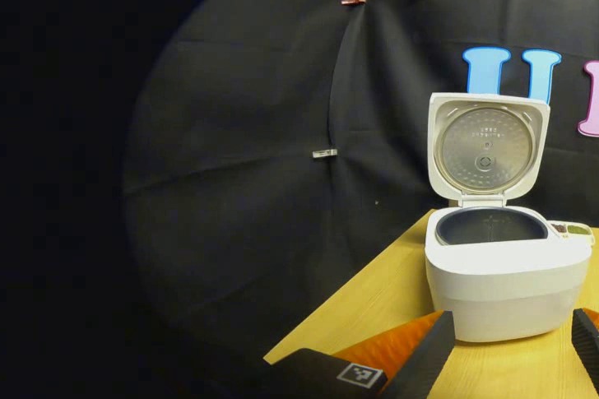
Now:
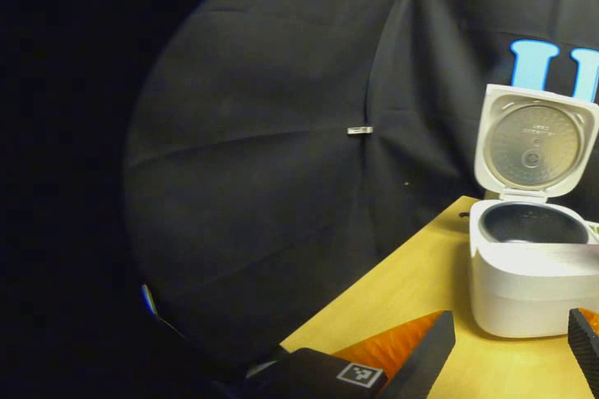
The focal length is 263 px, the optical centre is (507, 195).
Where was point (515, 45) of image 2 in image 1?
[467, 53]
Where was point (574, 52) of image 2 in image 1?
[526, 54]
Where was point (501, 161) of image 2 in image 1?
[454, 168]
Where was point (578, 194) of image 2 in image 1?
[539, 194]
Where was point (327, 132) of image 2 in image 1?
[293, 157]
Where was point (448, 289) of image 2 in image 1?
[418, 299]
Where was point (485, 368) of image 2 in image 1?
[456, 375]
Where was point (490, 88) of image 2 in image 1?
[434, 96]
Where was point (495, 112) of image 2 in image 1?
[441, 119]
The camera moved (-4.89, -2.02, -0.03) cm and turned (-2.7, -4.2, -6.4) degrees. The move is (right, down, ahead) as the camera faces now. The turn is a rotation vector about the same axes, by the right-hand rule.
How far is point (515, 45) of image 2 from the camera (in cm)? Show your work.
In image 1: (467, 53)
Lens distortion: too large to triangulate
Estimated depth ≈ 79.4 cm
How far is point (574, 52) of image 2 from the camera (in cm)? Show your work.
In image 1: (526, 54)
Lens distortion: too large to triangulate
Estimated depth ≈ 76.6 cm
